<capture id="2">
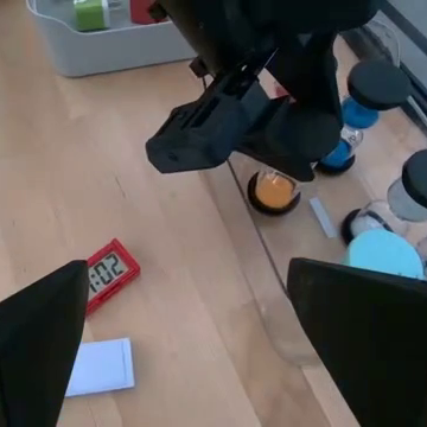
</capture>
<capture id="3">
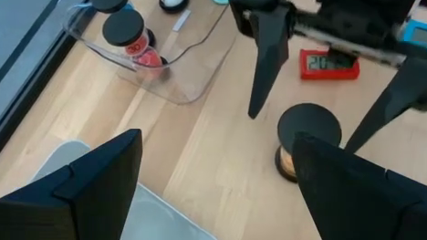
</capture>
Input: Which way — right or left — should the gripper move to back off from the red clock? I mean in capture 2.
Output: right
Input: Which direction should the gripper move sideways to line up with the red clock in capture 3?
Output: right
